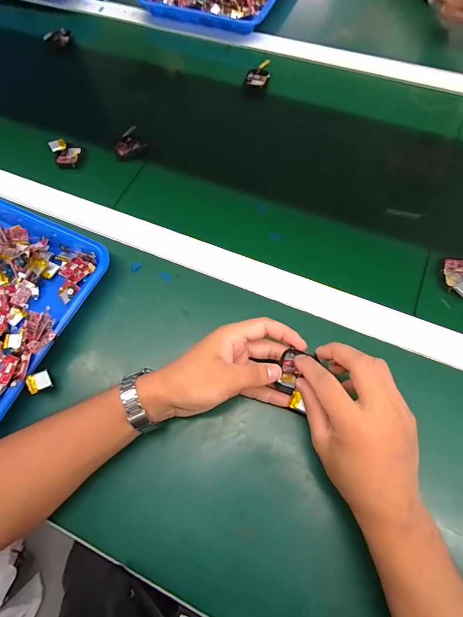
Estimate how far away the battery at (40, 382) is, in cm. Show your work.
Edge pixels: (26, 387), (50, 376)
Actual size ≈ 2.8 cm
Size in the image = √((50 - 26)² + (387 - 376)²) = 26 px
Focal length ≈ 330 px
Distance from the camera = focal length · actual size / size in the image = 330 · 2.8 / 26 = 35.5 cm
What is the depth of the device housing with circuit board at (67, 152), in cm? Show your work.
Edge pixels: (49, 149), (82, 149)
Actual size ≈ 5.0 cm
Size in the image = 82 - 49 = 33 px
Distance from the camera = focal length · actual size / size in the image = 330 · 5.0 / 33 = 50.0 cm
